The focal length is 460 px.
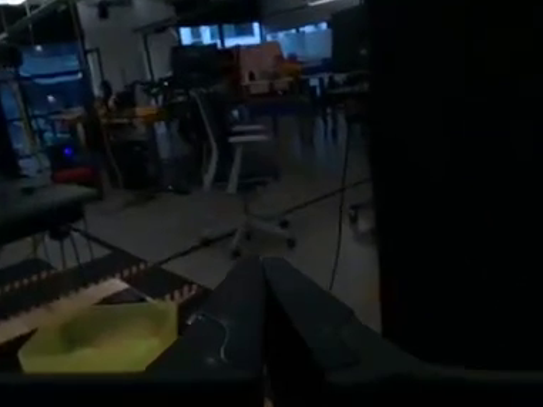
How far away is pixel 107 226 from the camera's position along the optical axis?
3.85 m

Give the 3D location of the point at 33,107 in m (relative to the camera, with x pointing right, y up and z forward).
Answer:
(-2.686, 1.086, 4.926)

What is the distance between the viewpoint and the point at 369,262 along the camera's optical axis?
9.194ft

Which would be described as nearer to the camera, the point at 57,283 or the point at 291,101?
the point at 57,283

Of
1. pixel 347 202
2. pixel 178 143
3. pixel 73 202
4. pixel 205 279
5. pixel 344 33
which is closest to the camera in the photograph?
pixel 73 202

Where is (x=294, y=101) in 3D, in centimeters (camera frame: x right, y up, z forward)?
(24.6, 114.4, 524.1)

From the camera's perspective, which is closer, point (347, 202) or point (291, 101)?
point (347, 202)

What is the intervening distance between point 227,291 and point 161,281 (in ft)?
9.31

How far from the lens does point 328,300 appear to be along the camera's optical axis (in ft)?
0.27

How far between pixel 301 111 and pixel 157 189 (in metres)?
1.84

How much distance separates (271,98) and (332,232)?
2.36 m

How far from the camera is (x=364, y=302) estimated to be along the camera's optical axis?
2.38 meters

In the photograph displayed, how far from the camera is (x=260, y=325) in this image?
0.07m

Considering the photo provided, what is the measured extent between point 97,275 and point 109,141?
2.37 meters

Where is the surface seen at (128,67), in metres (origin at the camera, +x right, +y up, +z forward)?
(-1.704, 1.628, 5.345)

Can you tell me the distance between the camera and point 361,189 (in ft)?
13.60

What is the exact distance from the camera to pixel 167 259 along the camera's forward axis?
3.10 metres

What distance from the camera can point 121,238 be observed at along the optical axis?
3.55 metres

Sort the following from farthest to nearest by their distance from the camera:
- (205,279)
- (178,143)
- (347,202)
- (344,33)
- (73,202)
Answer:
(178,143)
(347,202)
(344,33)
(205,279)
(73,202)

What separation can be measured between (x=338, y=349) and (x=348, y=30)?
3.39m

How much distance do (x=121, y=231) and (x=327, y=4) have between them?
145.22 inches

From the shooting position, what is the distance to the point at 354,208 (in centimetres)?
362.1
